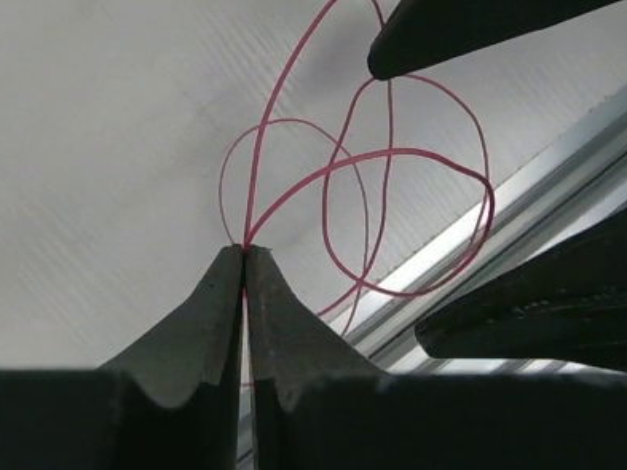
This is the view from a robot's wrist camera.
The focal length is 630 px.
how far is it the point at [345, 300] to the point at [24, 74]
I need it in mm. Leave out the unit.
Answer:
207
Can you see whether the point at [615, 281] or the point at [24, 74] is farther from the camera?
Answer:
point at [24, 74]
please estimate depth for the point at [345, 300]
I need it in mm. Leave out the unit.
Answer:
346
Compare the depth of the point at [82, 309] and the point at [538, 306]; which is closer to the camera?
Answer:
point at [538, 306]
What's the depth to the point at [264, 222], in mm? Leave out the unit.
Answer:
333
